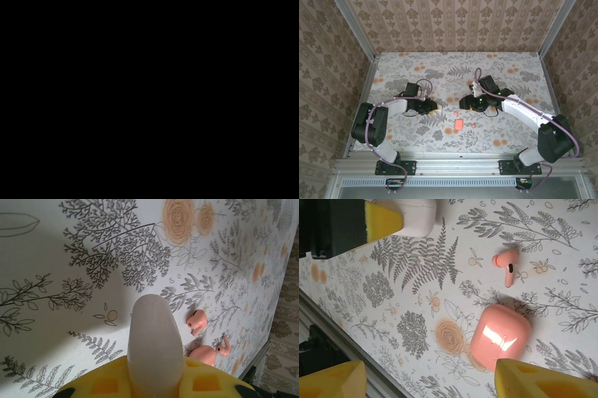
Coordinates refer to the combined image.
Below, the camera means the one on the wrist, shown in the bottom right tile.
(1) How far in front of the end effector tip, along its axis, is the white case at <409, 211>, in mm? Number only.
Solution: 158
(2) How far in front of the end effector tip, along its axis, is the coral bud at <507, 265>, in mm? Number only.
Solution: 108
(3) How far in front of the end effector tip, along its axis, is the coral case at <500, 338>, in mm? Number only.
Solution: 86
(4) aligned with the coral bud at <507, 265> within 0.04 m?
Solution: no
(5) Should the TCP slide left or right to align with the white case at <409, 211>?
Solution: left
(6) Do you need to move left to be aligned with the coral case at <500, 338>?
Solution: no
